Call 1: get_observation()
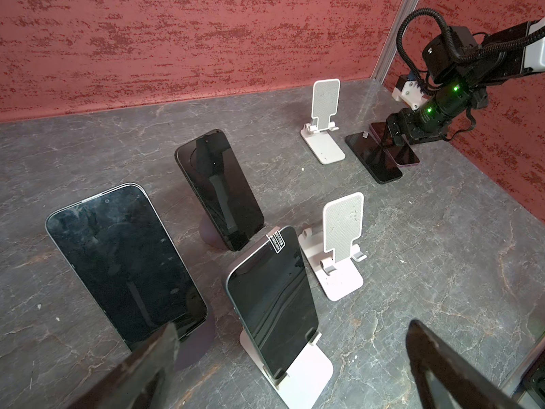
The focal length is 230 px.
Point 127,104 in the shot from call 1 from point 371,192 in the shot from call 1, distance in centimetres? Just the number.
57.4
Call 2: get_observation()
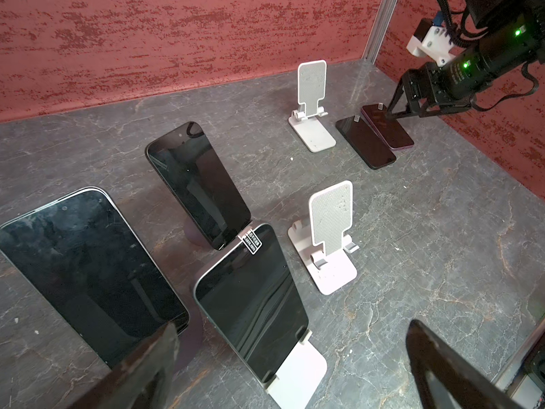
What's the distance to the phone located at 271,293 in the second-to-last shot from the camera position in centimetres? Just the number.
19.7
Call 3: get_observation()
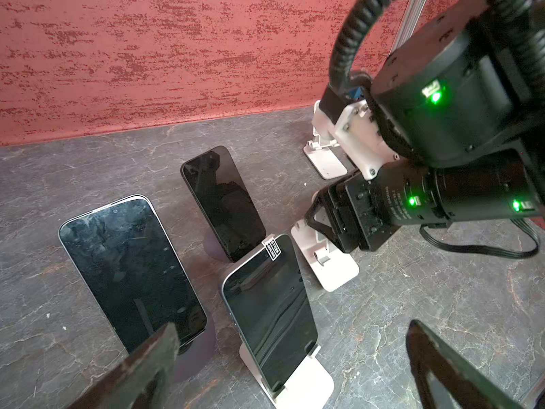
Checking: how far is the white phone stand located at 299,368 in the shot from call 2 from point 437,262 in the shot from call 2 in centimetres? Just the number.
27.0
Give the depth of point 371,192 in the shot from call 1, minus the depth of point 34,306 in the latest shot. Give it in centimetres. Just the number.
14.3
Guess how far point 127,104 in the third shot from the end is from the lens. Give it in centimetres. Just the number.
55.4
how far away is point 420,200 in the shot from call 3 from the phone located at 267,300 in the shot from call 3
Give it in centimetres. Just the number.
14.5
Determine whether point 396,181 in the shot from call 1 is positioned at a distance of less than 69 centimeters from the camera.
yes
